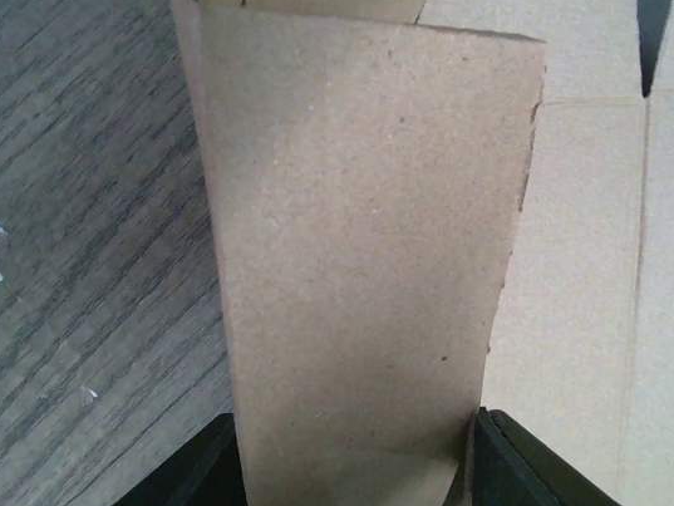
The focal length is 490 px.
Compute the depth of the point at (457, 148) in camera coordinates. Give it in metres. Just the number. 0.067
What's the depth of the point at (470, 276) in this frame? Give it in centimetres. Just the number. 7.5
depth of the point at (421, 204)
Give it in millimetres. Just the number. 68
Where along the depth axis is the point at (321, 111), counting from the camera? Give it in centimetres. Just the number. 5.9
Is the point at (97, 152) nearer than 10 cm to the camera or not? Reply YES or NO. NO
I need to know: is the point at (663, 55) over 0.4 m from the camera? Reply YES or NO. NO
